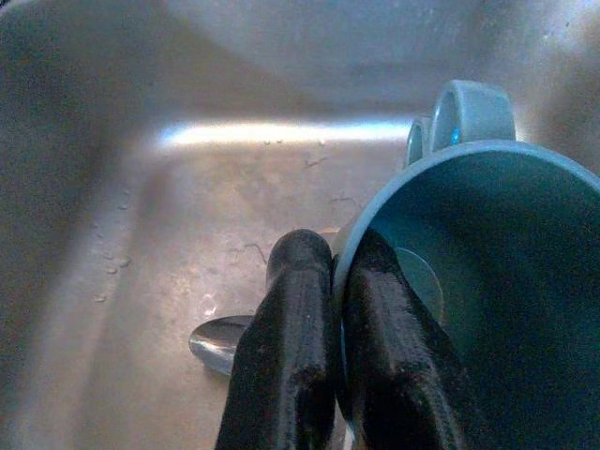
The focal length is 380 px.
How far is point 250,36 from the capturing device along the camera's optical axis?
26.4cm

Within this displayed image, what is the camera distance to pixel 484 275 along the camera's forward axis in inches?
4.53

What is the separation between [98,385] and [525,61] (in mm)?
352

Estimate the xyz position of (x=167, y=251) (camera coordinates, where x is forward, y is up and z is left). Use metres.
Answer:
(0.272, -0.020, 0.096)

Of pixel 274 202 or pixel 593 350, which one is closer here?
pixel 593 350

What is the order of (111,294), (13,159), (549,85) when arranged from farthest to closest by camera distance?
(549,85) > (111,294) > (13,159)

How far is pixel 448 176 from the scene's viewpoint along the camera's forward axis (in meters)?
0.085

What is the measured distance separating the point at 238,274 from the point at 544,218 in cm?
21.0

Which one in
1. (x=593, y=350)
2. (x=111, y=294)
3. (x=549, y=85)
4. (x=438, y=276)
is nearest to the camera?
(x=593, y=350)

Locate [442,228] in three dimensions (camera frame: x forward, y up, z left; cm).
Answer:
(11.5, -0.1, -4.3)

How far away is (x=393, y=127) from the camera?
0.316 m

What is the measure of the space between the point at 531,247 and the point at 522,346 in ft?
0.095

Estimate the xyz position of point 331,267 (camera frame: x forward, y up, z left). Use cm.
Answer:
(7.4, -0.9, -0.6)

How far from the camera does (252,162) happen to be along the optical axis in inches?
12.48

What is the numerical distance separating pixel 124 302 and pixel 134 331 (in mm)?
21

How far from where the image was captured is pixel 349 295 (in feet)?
0.221

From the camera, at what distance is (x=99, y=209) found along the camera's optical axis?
257mm

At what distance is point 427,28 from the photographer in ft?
0.836

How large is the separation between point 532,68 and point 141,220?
0.308m

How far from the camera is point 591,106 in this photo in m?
0.273

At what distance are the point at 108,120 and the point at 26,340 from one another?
147 mm

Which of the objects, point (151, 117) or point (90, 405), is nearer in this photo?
point (90, 405)

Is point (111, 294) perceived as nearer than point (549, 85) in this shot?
Yes
